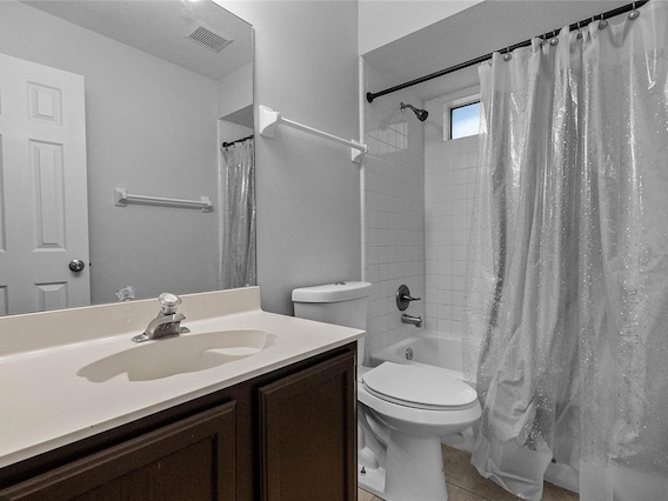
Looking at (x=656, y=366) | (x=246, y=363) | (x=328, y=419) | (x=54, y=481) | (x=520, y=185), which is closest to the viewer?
(x=54, y=481)

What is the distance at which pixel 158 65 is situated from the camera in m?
1.15

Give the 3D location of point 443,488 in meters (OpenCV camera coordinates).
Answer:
(0.44, 0.95, 1.41)

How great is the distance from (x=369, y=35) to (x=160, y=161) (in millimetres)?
1317

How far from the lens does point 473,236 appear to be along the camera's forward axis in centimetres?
166

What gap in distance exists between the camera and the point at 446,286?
2.45m

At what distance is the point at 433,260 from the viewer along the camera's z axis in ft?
8.26

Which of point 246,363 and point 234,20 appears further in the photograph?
point 234,20

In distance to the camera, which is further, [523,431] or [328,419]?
[523,431]

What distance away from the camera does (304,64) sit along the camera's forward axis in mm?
1602

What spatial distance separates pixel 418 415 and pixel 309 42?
1635mm

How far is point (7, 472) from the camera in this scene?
491 millimetres

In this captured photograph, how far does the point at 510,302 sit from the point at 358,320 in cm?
66

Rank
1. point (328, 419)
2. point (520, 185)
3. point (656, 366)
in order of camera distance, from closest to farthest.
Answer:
1. point (328, 419)
2. point (656, 366)
3. point (520, 185)

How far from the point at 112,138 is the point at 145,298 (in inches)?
18.6

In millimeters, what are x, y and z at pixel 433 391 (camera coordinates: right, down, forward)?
(400, 562, 1423)

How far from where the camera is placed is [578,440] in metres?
1.43

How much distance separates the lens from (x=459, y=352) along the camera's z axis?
2.26 m

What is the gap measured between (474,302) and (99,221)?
1.47 metres

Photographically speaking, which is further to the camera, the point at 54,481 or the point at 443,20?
the point at 443,20

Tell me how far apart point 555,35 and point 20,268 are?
6.88ft

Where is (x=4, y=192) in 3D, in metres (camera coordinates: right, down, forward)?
(-0.78, -0.14, 0.87)

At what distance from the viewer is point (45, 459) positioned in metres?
0.52
